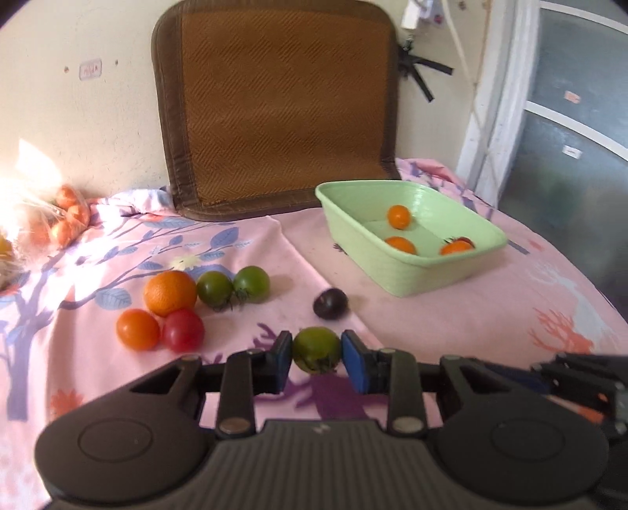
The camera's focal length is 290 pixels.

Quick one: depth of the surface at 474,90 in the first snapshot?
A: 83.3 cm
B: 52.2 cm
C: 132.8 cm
B
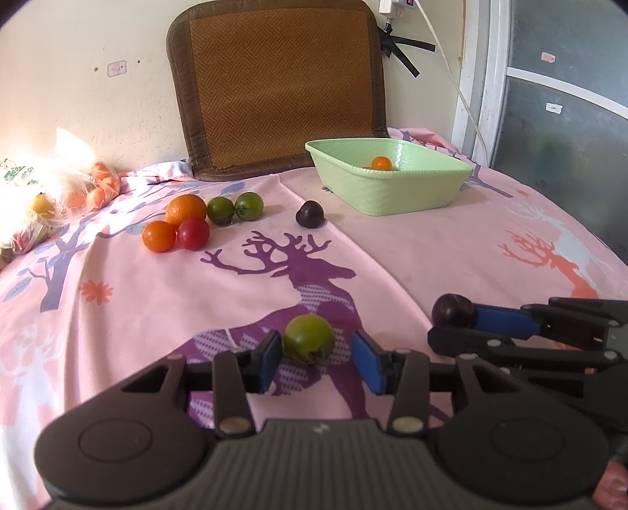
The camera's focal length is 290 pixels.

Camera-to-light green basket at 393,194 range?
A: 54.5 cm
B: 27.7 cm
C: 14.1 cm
B
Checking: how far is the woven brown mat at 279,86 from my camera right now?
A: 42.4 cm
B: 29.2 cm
A
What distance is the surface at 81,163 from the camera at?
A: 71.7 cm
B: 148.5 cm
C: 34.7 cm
C
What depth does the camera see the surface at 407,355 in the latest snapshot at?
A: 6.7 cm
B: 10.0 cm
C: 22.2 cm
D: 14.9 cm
B
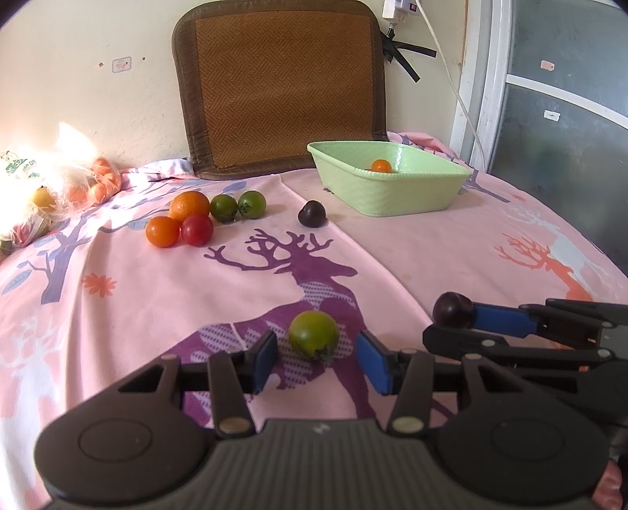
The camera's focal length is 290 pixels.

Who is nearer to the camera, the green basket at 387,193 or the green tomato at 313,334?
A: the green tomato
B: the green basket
A
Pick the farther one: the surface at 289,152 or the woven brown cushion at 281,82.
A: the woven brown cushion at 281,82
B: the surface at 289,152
B
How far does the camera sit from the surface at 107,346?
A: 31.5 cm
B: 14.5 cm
B
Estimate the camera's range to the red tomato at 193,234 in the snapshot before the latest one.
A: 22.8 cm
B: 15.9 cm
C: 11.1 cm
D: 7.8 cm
A
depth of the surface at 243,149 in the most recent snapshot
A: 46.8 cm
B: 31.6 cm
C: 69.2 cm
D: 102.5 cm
A
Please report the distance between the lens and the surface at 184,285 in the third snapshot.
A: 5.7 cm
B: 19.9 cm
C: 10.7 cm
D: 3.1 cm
B
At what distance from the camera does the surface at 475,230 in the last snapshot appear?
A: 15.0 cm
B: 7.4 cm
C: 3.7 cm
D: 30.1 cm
D
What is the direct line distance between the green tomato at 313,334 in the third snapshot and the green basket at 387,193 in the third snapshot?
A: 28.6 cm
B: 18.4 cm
B
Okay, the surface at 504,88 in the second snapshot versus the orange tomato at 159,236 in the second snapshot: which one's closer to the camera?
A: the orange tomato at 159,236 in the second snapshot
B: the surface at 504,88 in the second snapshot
A
